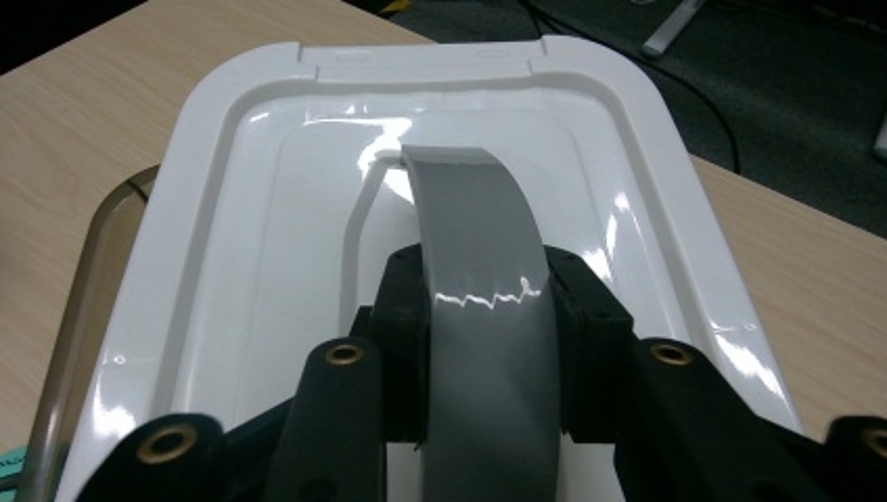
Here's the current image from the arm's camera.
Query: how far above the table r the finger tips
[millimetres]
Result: 209 millimeters.
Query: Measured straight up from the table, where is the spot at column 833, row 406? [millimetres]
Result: 0 millimeters.
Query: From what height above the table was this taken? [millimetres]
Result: 307 millimeters.
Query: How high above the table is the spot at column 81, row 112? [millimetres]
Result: 0 millimeters.
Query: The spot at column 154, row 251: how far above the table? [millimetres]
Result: 157 millimeters.
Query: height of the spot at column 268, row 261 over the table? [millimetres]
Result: 146 millimeters.
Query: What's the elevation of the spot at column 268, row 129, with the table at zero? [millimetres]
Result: 151 millimeters.
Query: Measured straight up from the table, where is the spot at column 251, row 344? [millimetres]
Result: 144 millimeters.
